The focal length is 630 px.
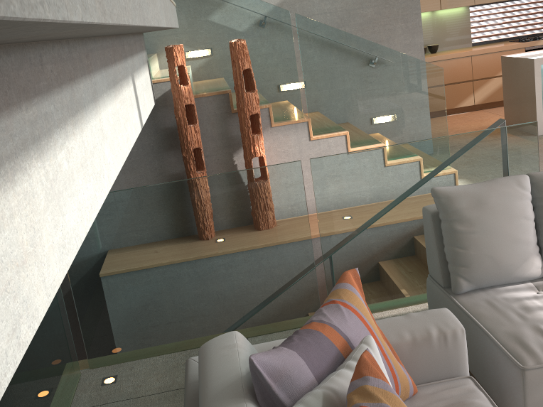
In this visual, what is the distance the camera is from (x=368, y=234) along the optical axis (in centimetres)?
357

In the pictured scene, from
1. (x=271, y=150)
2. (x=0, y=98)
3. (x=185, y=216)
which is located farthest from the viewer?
(x=271, y=150)

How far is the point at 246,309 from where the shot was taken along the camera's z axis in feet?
11.8

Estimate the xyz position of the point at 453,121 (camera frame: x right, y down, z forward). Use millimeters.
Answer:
(2551, -1146, 8694)

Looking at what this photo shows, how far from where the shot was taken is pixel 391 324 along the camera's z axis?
2377 mm

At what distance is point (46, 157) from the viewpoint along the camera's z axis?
1.58 m

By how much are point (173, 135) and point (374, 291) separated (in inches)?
95.9

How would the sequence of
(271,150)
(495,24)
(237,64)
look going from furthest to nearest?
(495,24) > (271,150) > (237,64)

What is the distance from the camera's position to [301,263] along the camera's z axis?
357 centimetres

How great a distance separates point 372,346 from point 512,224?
1294 millimetres

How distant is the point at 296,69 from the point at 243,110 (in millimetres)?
638

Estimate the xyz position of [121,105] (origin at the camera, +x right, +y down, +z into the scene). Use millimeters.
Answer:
(-737, -482, 3082)

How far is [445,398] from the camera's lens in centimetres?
219

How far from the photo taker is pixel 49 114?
167 centimetres

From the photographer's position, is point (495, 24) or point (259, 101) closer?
point (259, 101)

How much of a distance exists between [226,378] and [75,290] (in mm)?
1846

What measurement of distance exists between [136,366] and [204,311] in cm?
47

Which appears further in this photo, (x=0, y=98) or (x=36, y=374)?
(x=36, y=374)

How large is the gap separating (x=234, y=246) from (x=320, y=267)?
1838mm

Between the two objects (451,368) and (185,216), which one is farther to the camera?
(185,216)

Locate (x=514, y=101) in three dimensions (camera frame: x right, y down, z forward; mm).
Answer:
(3009, -1254, 7612)

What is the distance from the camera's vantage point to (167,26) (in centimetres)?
288

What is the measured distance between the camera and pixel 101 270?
3444mm
